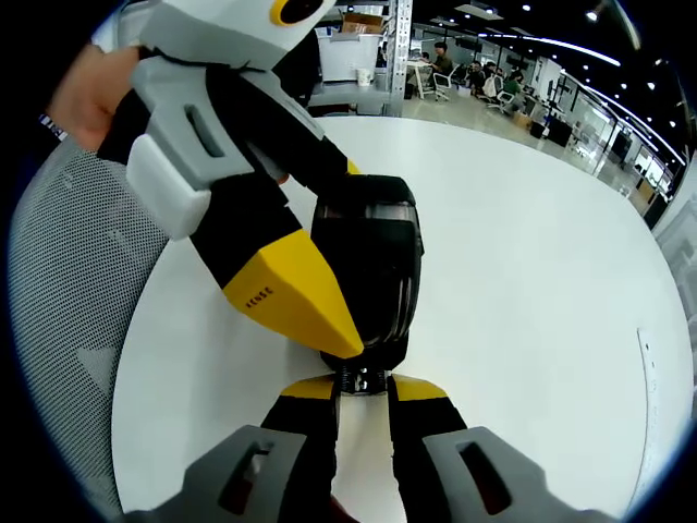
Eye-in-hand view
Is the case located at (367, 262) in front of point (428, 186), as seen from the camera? yes
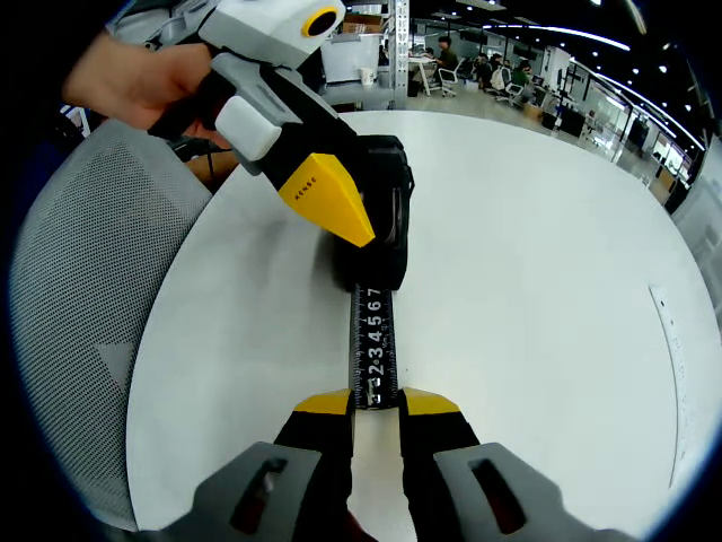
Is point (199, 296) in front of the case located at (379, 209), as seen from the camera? no
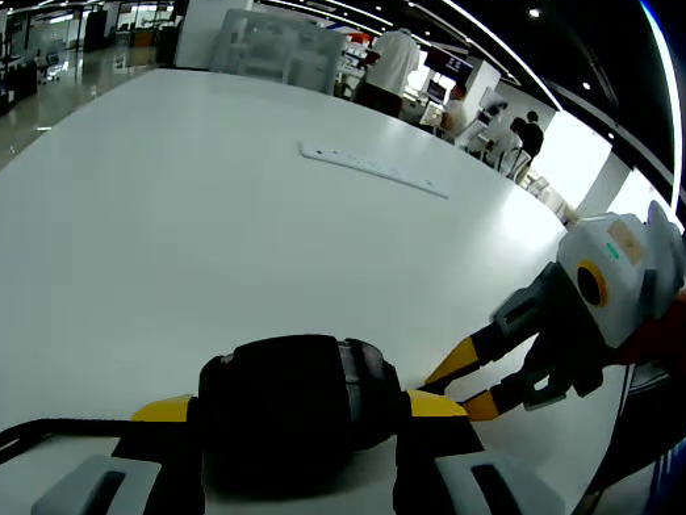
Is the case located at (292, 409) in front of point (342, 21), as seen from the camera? yes
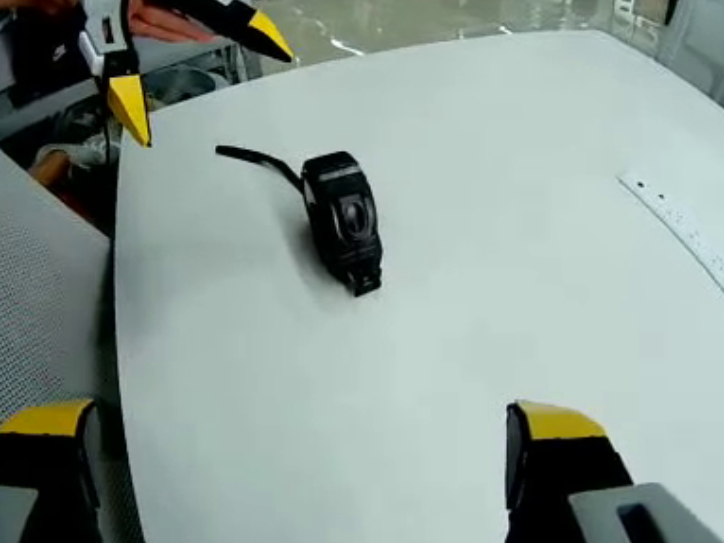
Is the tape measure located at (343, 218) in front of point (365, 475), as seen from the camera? no
